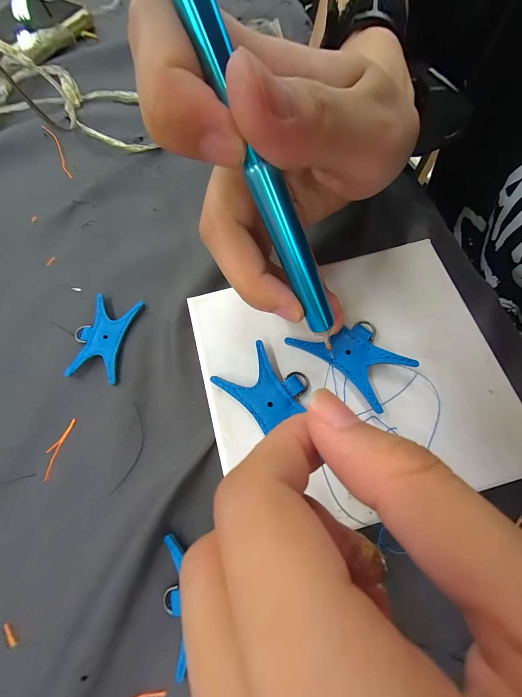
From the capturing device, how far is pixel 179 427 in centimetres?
13.7

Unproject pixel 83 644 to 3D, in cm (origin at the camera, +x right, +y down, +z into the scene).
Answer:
(-7.0, 11.7, 10.5)

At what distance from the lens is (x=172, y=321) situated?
153 mm

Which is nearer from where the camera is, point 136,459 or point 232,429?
point 232,429

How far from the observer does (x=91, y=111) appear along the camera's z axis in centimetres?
21.1

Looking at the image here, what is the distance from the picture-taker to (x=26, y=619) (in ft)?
0.39

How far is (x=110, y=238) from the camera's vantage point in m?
0.18

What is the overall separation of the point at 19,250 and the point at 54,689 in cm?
22.8

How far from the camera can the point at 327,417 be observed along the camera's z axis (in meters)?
0.06

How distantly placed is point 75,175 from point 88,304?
11.0 centimetres

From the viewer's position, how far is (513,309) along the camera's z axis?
226 mm

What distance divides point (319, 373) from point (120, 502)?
0.370ft

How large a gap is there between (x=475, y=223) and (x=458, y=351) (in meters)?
0.20

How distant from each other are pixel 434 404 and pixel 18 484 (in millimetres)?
204

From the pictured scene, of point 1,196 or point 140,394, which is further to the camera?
point 1,196

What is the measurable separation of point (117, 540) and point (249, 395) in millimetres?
88

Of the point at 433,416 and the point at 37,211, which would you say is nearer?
the point at 433,416

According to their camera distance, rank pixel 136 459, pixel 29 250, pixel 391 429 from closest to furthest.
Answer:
pixel 391 429 → pixel 136 459 → pixel 29 250

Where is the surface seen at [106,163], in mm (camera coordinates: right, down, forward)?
(-117, -140, 199)

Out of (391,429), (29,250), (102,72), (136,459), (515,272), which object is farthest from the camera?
(102,72)

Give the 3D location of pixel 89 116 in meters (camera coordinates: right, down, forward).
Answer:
(-0.134, -0.181, 0.207)

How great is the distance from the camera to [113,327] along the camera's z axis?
0.15 metres

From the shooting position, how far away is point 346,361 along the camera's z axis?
0.12 m
